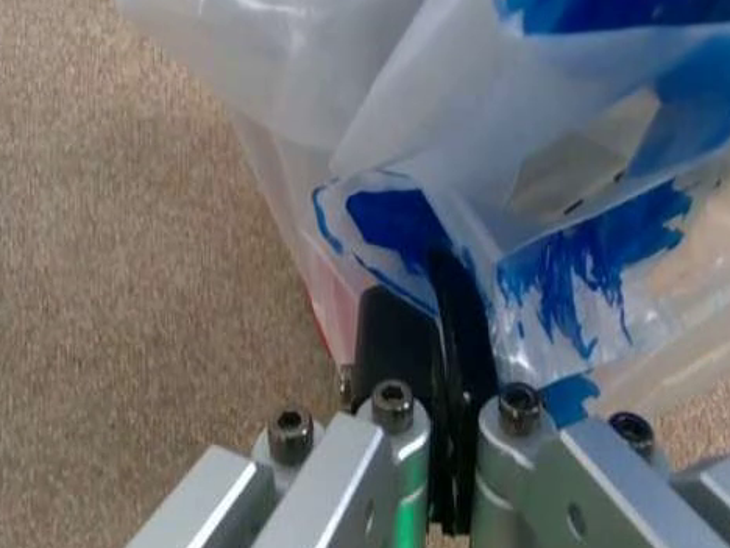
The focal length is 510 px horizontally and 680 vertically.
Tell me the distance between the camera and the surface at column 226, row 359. 12.8 inches.
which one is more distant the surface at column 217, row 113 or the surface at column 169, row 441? The surface at column 217, row 113.
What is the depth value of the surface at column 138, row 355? 12.7 inches.
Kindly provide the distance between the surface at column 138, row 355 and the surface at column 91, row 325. 1.4 inches.
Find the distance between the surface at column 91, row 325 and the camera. 13.0 inches.
